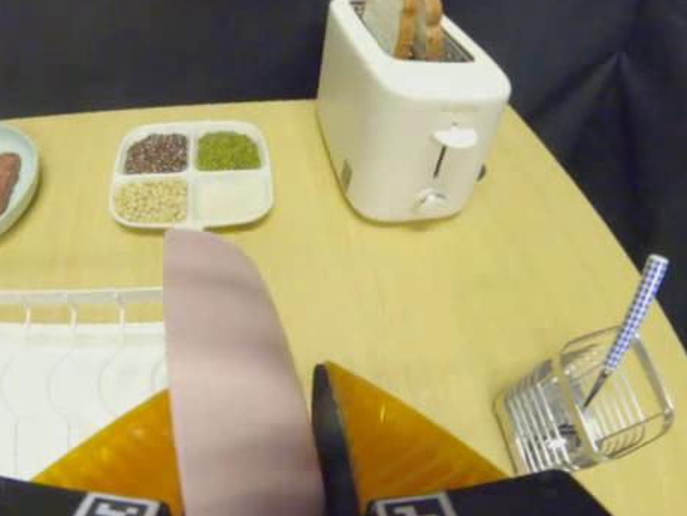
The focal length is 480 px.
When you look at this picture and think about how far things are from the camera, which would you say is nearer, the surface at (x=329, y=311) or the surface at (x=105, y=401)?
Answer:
surface at (x=105, y=401)
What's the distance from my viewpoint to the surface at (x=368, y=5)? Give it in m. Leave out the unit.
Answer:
0.425
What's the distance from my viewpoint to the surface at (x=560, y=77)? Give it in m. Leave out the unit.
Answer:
0.806
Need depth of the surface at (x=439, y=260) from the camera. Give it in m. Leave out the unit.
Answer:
0.449
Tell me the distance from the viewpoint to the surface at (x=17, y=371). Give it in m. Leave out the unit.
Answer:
0.289
